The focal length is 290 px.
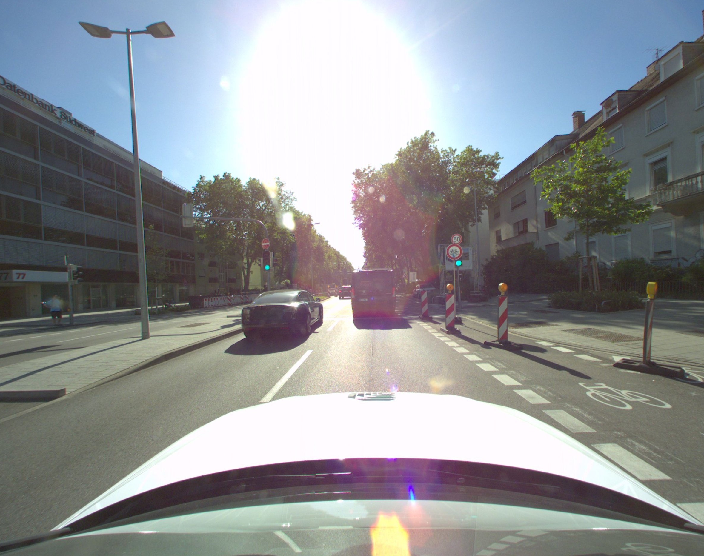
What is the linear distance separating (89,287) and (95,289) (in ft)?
7.37

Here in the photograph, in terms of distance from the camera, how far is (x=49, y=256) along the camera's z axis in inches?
1029

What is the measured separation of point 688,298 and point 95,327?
28.2 metres

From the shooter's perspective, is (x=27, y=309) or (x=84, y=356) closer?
(x=84, y=356)

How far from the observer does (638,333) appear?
6.94 m

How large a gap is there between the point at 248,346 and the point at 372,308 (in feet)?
20.2

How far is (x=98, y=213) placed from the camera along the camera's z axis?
31274 millimetres

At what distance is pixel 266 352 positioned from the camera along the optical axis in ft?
22.7

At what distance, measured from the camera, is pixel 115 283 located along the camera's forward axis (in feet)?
110

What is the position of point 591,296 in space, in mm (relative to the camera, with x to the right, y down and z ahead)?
(9675, 735, 11101)

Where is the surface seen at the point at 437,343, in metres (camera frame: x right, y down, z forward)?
(2.12, 1.60, 6.94)

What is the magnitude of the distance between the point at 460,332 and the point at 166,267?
2661cm

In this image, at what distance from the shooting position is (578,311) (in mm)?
11168

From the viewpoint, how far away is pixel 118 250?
110 ft

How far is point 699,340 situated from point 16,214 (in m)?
41.3

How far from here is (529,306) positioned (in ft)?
45.1

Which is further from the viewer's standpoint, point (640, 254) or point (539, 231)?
point (539, 231)

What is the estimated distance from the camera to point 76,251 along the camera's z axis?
1127 inches

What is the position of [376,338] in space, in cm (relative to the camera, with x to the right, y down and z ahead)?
(70, 165, 788)

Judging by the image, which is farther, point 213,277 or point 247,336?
point 213,277

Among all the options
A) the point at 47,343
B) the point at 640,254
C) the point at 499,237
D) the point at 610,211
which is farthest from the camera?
the point at 499,237

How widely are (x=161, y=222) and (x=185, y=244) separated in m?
5.66

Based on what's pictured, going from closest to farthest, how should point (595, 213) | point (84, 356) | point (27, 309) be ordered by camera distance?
point (84, 356)
point (595, 213)
point (27, 309)
